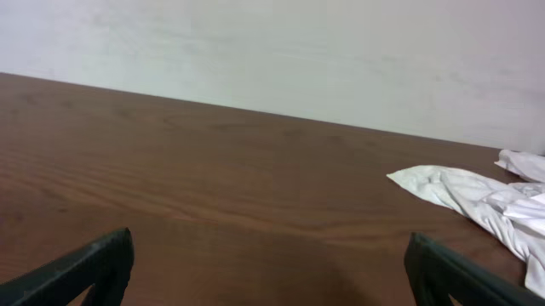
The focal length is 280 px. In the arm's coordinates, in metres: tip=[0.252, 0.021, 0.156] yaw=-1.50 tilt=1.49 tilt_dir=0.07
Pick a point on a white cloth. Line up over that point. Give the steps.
White cloth: pixel (492, 202)
Going straight down, the gripper lands: below the image
Offset right in the image ≈ 0.319 m
Offset up in the image ≈ 0.236 m
Image right, in the arm's axes = (cos(yaw), sin(yaw)) = (cos(-1.50), sin(-1.50)) = (0.071, -0.997)
Image up, in the arm's axes = (-sin(yaw), cos(yaw)) = (0.997, 0.071)
Move = offset right × image right + offset up × image up = 0.319 × (0.071, -0.997) + 0.236 × (0.997, 0.071) = (0.258, -0.301) m
Target = tip + move = (0.252, 0.021) + (0.258, -0.301) = (0.510, -0.280) m
Distance to move = √(0.258² + (-0.301)²) = 0.396 m
Lined up before moving (within 0.02 m)? 0.396 ≥ 0.02, so no
